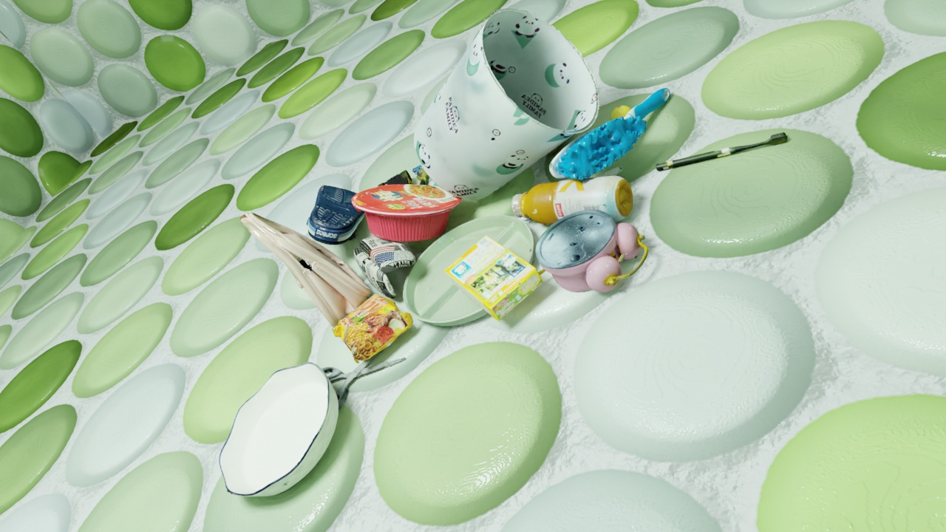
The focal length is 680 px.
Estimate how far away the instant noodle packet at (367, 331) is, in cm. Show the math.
Edge pixels: (353, 357), (409, 313)
True size ≈ 11.2 cm
Size in pixels = √((409 - 353)² + (357 - 313)²) = 71 px
Distance = focal length × true size / size in pixels = 680 × 11.2 / 71 = 107.3 cm
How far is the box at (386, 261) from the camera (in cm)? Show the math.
Edge pixels: (361, 239), (410, 267)
True size ≈ 9.6 cm
Size in pixels = √((410 - 361)² + (267 - 239)²) = 56 px
Distance = focal length × true size / size in pixels = 680 × 9.6 / 56 = 116.6 cm
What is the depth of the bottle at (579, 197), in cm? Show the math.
Edge pixels: (511, 204), (633, 197)
True size ≈ 18.7 cm
Size in pixels = √((633 - 511)² + (204 - 197)²) = 122 px
Distance = focal length × true size / size in pixels = 680 × 18.7 / 122 = 104.2 cm
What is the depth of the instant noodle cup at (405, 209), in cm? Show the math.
Edge pixels: (352, 203), (461, 200)
True size ≈ 19.2 cm
Size in pixels = √((461 - 352)² + (203 - 200)²) = 109 px
Distance = focal length × true size / size in pixels = 680 × 19.2 / 109 = 119.8 cm
